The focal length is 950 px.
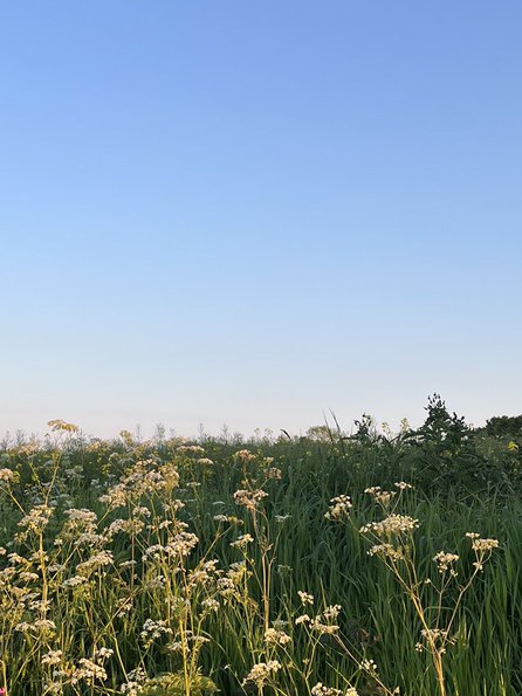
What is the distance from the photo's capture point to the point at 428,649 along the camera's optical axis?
18.5 ft

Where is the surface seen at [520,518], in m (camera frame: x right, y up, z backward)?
(2.05, -1.38, -7.77)

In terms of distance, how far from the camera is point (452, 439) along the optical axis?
9.78 metres

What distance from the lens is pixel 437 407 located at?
9.91 m

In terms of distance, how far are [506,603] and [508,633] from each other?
38 centimetres

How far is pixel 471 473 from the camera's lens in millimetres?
9709

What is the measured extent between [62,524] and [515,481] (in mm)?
5336

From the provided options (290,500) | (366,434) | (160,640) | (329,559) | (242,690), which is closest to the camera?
(242,690)

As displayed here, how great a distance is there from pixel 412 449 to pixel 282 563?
361cm

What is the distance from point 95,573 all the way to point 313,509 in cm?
258

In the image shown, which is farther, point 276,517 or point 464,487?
point 464,487

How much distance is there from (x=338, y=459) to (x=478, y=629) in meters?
4.34

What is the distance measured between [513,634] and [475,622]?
0.23 metres

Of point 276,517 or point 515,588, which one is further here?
point 276,517

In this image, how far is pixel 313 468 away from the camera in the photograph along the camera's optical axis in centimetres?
1000

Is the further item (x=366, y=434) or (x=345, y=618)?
(x=366, y=434)

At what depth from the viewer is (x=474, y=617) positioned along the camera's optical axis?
249 inches

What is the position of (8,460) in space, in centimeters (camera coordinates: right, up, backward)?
(-325, -147, -1189)

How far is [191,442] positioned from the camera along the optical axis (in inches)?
518

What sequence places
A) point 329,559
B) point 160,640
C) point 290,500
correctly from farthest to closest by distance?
point 290,500 > point 329,559 > point 160,640

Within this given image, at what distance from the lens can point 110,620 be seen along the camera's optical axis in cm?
578

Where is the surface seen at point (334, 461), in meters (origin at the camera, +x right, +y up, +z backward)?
(0.75, -1.21, -10.01)

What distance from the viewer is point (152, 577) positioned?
6.22 m
